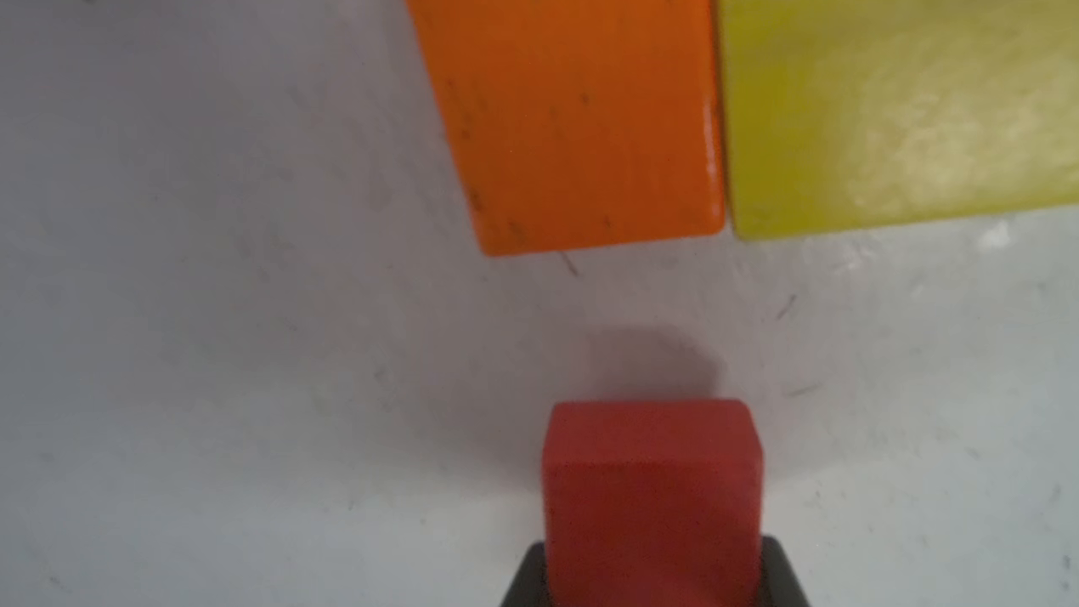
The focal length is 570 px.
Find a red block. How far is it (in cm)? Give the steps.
Pixel: (651, 472)
Edge pixels: (546, 555), (759, 555)
Span in the image = 759 - 546 = 213 px
Physical span ≈ 2.8 cm
Distance from the camera = focal length × physical span / span in the image = 570 × 2.8 / 213 = 7.5 cm
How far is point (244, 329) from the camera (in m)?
0.09
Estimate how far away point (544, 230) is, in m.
0.07
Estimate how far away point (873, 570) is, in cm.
11.2
